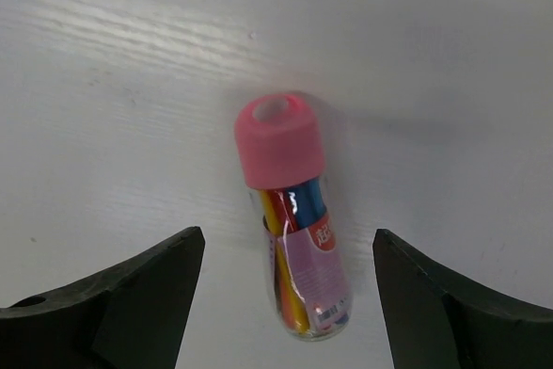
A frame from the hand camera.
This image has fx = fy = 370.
Where is the pink cap left-right relative to the gripper fingers, and how far? Give it in cm. Answer: Taken left-right from the claw, the pink cap is located 0.6 cm to the left.
How far should the end effector advance along its axis to be level with the pink cap? Give it in cm. Answer: Projected onto the approach axis, the distance from the fingertips to the pink cap comes to 5.3 cm.
